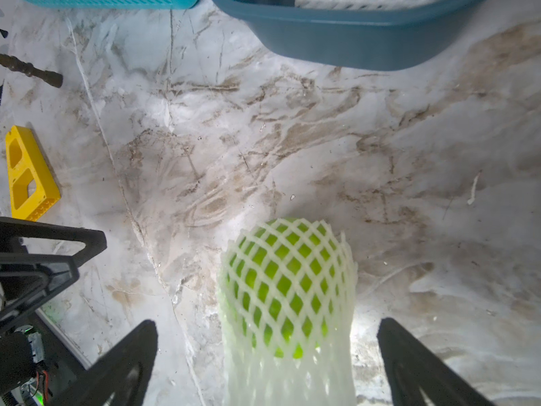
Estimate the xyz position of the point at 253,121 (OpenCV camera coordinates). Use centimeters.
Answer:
(-1.4, -6.3, 18.9)

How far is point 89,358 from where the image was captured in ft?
0.909

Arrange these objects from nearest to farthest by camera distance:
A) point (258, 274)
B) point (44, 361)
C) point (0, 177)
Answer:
point (258, 274) → point (44, 361) → point (0, 177)

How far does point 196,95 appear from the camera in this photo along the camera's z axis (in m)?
0.211

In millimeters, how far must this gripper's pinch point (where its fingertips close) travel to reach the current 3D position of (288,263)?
32

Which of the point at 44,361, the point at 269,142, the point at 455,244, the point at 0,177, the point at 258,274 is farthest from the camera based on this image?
the point at 0,177

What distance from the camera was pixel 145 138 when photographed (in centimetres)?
23.7

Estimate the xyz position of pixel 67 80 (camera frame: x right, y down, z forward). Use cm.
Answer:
(-26.3, -14.8, 29.0)

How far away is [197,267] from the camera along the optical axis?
212 mm

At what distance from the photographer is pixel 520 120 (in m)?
0.126

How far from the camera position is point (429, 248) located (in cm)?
14.3

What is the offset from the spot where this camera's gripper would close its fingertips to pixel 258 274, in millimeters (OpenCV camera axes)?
(-6, -16, 22)

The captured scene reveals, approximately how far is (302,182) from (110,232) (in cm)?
23.0

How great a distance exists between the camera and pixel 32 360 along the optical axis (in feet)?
0.963

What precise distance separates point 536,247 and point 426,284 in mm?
56

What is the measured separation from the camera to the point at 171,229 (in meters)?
0.224

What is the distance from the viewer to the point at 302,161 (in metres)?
0.173

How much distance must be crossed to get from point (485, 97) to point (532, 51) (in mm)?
28

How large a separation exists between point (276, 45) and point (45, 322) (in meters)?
0.435

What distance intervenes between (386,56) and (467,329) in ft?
0.513

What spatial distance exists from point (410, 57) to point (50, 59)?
16.96 inches

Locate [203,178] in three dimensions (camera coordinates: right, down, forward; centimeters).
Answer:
(-6.1, -2.1, 20.8)

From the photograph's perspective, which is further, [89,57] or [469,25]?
[89,57]

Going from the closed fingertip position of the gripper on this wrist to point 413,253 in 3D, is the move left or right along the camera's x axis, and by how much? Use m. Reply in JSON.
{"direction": "right", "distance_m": 0.091}

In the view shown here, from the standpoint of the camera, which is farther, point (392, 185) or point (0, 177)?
point (0, 177)

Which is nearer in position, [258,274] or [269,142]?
[258,274]

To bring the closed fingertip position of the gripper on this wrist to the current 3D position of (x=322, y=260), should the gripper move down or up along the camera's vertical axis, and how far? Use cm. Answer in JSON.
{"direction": "up", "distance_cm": 2.2}
